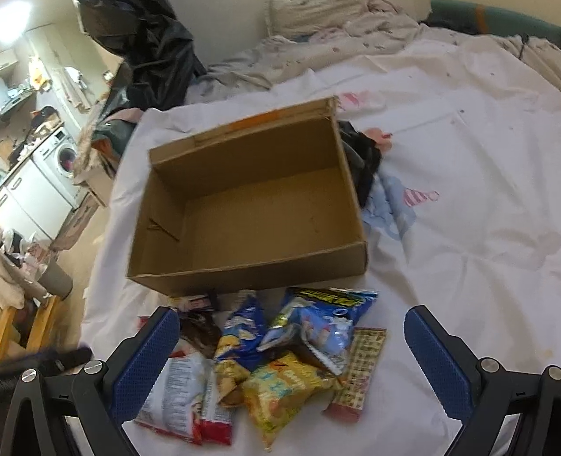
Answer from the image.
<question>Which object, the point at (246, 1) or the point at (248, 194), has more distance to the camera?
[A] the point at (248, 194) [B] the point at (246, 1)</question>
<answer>[B]</answer>
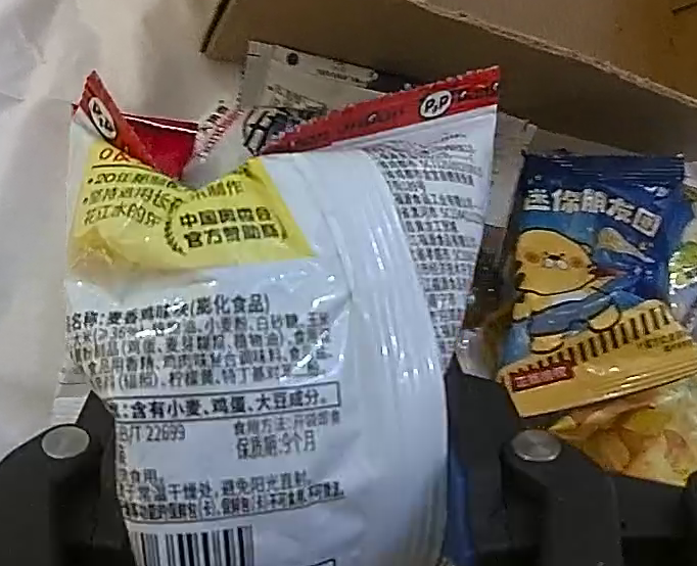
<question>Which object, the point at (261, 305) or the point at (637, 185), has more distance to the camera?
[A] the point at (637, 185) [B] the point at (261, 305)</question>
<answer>[A]</answer>
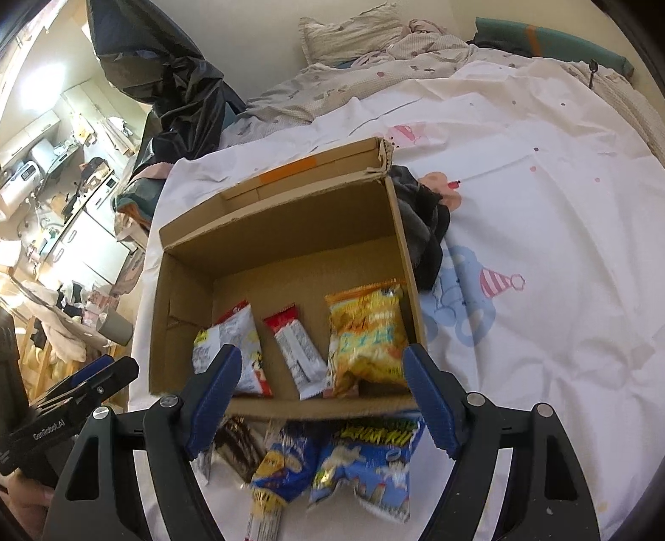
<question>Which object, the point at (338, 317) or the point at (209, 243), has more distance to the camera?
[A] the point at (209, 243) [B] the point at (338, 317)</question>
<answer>[A]</answer>
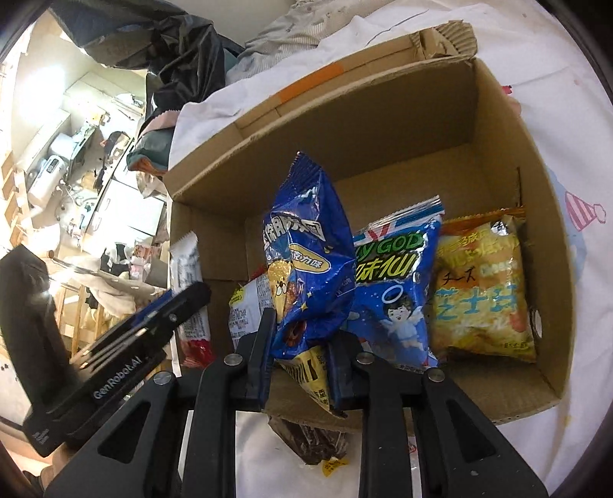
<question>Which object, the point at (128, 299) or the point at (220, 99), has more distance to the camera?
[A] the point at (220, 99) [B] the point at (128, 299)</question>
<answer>[B]</answer>
